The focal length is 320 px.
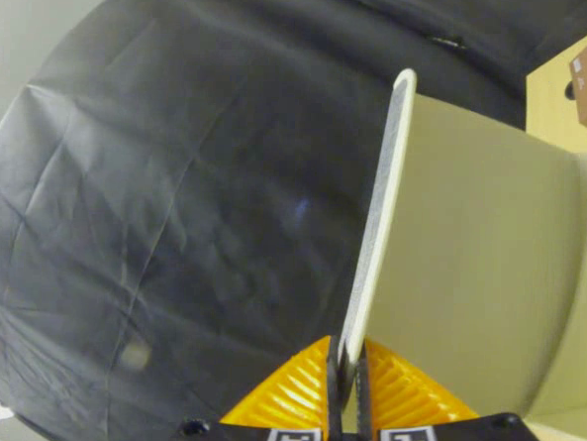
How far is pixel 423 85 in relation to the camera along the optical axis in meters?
0.653

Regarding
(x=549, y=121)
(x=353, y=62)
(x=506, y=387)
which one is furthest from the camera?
(x=353, y=62)

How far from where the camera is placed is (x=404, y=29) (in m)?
0.665

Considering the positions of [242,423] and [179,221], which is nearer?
[242,423]

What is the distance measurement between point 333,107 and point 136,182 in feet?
1.490

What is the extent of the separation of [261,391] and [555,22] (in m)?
0.949

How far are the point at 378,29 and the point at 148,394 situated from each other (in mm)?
1109

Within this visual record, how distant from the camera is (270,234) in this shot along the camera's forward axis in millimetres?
614

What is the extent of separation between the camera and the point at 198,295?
23.53 inches

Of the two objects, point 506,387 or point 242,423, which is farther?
point 506,387

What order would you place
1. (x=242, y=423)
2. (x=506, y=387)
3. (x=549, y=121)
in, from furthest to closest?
(x=549, y=121)
(x=506, y=387)
(x=242, y=423)

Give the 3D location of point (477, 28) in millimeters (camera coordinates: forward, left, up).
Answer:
(605, -455, 585)

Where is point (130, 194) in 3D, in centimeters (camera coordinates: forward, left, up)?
(62.8, 34.9, 5.9)

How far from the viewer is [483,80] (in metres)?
0.653

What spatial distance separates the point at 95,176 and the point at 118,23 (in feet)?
1.919

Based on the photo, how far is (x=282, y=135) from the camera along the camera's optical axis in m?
0.639

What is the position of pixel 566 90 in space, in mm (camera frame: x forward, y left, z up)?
(419, -522, 298)

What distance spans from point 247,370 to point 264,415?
1.853ft

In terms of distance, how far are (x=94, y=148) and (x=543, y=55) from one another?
1161mm

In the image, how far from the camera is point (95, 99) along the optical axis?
2.175 feet

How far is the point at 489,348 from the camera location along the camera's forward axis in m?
0.156

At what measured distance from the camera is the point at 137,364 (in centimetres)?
56.7

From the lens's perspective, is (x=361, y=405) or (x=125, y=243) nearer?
(x=361, y=405)
